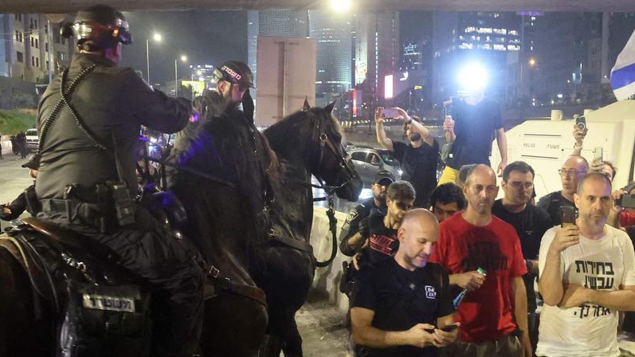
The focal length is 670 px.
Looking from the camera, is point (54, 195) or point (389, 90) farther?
point (389, 90)

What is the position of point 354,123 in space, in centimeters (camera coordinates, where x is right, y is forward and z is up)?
(381, 6849, 547)

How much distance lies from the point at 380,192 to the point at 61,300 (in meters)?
4.79

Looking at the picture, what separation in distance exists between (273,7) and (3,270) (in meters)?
8.71

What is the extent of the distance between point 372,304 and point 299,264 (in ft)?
5.91

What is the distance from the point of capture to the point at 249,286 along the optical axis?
15.2 feet

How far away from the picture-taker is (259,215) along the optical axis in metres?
5.17

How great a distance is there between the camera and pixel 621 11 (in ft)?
39.9

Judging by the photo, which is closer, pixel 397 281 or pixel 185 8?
pixel 397 281

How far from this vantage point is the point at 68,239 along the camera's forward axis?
3754 mm

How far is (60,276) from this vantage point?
3.59 meters

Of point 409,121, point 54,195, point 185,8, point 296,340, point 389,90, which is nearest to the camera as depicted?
point 54,195

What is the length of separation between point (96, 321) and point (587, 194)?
10.4 feet

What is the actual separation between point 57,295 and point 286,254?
2423mm

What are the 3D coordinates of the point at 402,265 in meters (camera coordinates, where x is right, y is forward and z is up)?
(0.52, 4.10, -0.54)

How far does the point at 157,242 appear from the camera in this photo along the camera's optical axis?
12.5 feet

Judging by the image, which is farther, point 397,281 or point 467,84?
point 467,84

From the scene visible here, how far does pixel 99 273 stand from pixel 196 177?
1420 mm

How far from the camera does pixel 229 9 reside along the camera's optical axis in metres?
11.8

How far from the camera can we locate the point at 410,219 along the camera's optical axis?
13.3 ft

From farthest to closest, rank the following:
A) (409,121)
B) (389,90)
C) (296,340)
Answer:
(389,90) > (409,121) > (296,340)

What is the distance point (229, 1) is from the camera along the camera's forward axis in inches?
432

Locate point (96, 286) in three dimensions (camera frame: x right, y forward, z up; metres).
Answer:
(-1.16, 3.57, -0.57)
